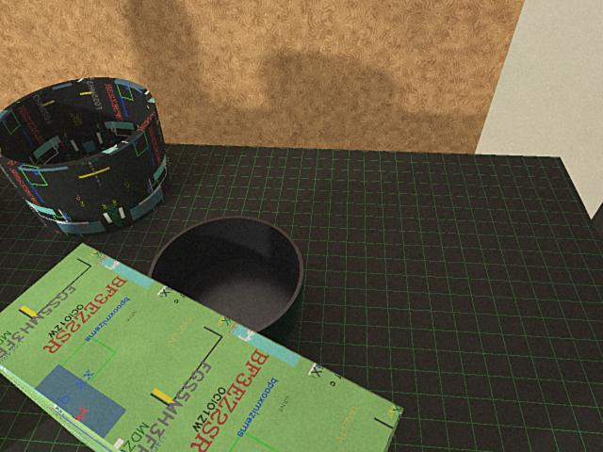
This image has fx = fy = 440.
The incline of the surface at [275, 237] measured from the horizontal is 88 deg.
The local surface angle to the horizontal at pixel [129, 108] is 87 deg.
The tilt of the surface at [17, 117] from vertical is 1 deg.
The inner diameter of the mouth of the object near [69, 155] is 4 in.
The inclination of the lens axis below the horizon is 47 deg.
